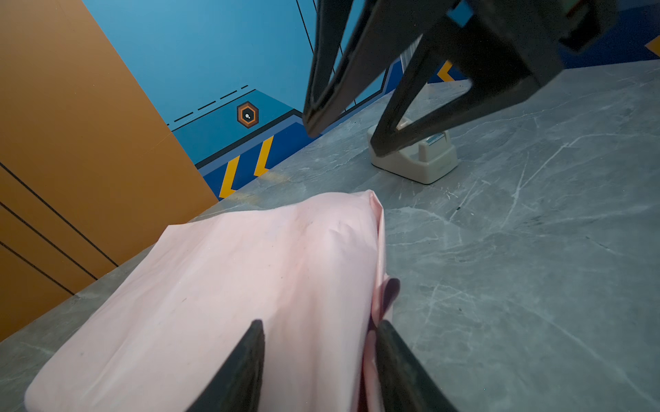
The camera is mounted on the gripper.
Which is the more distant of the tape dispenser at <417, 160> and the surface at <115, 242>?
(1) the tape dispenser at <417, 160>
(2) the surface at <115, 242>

(2) the surface at <115, 242>

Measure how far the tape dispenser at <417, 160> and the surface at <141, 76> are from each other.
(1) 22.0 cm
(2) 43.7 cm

(2) 43.7 cm

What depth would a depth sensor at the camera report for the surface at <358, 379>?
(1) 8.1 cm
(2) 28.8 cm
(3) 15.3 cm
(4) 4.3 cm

(1) 8.1 cm

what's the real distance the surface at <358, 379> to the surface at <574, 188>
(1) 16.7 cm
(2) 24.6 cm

(2) 24.6 cm

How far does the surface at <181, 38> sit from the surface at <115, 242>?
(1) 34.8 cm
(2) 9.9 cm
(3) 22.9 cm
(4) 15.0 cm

(1) 34.8 cm

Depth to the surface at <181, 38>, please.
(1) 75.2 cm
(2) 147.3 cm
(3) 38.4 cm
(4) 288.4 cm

(3) 38.4 cm

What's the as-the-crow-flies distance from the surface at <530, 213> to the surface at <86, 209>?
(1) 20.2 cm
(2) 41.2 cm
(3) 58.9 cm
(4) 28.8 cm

(3) 58.9 cm

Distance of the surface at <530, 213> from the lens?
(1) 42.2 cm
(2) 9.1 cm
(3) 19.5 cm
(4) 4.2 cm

(3) 19.5 cm

